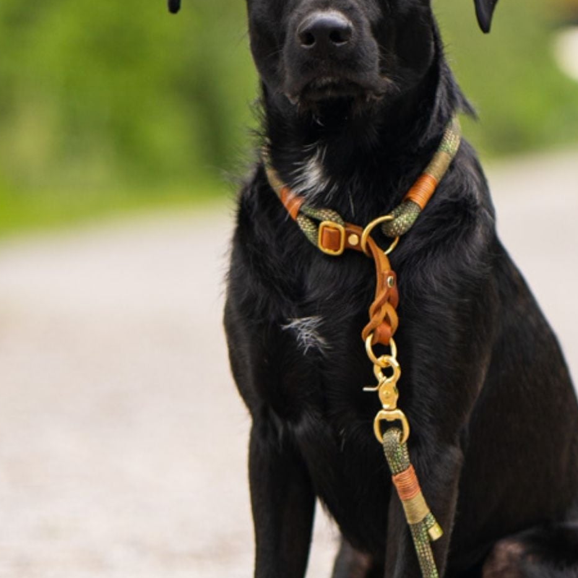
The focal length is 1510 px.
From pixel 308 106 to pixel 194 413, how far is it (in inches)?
190

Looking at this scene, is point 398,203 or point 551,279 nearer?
point 398,203

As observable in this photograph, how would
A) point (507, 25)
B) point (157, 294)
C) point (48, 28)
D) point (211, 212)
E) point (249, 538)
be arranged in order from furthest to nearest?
point (507, 25)
point (48, 28)
point (211, 212)
point (157, 294)
point (249, 538)

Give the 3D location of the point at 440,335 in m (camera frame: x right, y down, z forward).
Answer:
(0.28, 0.09, 2.81)

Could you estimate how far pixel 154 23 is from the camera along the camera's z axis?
30.4 metres

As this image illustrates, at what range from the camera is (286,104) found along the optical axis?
10.2 ft

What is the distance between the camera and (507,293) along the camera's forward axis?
3.06 metres

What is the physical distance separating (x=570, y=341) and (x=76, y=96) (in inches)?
828

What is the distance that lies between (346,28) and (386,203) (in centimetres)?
34

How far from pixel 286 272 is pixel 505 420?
559 mm

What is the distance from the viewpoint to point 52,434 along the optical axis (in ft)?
23.7

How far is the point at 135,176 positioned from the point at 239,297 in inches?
1078

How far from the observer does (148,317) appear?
11.4 meters

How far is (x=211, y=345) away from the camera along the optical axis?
10.0 meters

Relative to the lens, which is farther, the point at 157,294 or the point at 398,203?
the point at 157,294

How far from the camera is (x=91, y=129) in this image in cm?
2967

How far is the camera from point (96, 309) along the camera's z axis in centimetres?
1180

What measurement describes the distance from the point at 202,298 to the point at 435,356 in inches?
390

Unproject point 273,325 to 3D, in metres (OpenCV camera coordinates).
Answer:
(-0.03, 0.07, 2.88)

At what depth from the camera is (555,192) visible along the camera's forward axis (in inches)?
1203

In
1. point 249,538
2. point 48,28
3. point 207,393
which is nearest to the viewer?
point 249,538

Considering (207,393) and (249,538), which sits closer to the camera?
(249,538)

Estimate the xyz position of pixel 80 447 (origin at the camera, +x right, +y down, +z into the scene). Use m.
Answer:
(-0.96, 0.73, 6.96)
